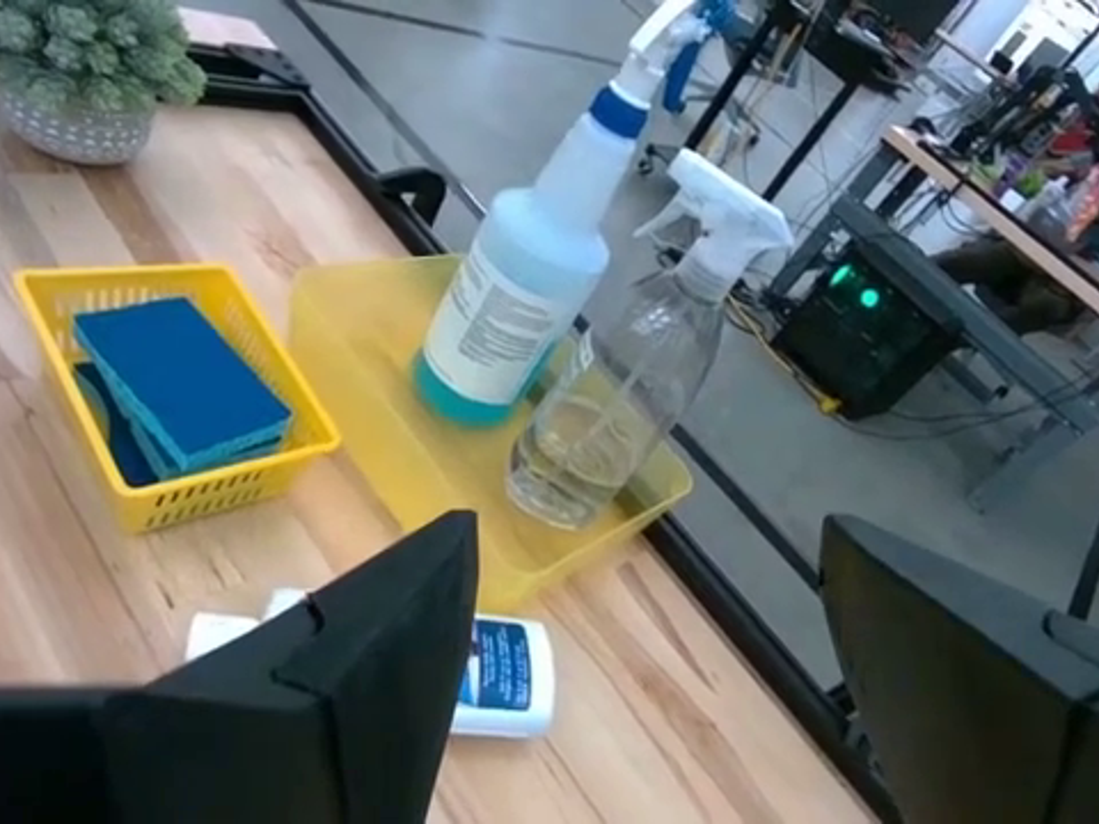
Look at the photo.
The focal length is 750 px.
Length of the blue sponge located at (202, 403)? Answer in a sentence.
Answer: The longest side of the blue sponge located at (202, 403) is approximately 10.7 centimeters.
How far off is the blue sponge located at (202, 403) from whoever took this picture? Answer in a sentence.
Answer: In this image, the depth of the blue sponge located at (202, 403) is roughly 38.9 centimeters.
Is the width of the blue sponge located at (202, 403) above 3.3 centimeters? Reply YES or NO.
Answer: YES
